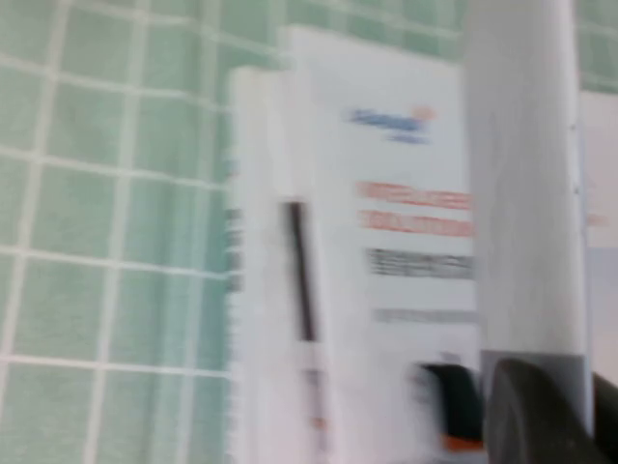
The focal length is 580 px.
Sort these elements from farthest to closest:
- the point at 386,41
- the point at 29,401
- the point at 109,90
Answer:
the point at 386,41, the point at 109,90, the point at 29,401

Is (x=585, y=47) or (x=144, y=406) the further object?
(x=585, y=47)

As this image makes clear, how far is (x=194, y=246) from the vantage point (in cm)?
31.2

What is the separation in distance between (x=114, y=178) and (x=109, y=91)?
0.05m

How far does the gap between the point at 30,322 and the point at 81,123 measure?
0.11m

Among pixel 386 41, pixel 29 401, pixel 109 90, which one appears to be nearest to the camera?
pixel 29 401

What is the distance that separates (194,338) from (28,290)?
8.2cm

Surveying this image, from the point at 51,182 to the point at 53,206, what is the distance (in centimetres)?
1.3

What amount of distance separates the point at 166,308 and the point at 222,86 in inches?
5.40

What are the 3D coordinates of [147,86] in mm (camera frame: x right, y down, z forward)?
(-87, -86, 331)

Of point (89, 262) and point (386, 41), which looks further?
point (386, 41)

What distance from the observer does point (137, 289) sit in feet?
0.97

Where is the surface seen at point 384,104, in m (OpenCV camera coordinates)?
(0.048, -0.077, 0.335)

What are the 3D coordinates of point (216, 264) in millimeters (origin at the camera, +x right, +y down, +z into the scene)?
(-46, 14, 313)

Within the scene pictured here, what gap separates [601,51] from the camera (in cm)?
47.0

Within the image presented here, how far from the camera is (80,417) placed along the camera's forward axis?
269 millimetres

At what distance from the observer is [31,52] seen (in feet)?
1.04

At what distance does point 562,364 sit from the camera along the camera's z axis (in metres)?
0.10

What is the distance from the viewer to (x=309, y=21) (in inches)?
14.99

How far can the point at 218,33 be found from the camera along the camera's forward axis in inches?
14.02

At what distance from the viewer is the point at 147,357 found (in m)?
0.29

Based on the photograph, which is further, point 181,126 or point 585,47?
point 585,47

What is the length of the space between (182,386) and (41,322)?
73mm
